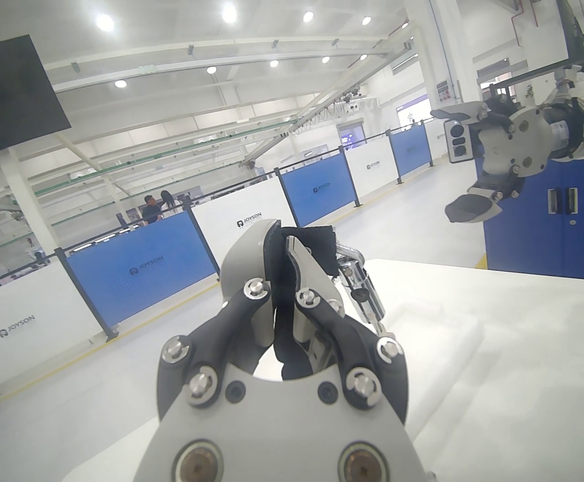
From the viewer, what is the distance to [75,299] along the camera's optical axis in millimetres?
2349

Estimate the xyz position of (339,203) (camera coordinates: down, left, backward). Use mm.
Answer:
(-624, -932, -3617)

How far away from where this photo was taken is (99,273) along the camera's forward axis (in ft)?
8.027

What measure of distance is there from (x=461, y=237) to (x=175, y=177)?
18.943 ft

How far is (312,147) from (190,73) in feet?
10.939

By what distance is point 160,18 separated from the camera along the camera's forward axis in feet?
9.442

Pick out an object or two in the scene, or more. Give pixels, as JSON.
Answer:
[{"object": "black strap", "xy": [315, 238]}, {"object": "chrome lock", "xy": [360, 285]}]

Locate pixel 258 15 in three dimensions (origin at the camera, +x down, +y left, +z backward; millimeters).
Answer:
(-3729, 422, -3377)

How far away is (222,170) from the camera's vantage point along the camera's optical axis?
5.996 metres

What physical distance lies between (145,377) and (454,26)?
256.55 inches

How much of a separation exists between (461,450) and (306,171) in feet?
10.835

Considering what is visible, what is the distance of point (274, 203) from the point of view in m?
3.207

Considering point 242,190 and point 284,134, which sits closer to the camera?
point 242,190

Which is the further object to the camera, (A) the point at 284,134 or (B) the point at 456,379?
(A) the point at 284,134

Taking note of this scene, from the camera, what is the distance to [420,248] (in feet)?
6.609

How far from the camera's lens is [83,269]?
2.371m

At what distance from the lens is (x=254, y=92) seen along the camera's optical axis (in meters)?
5.245
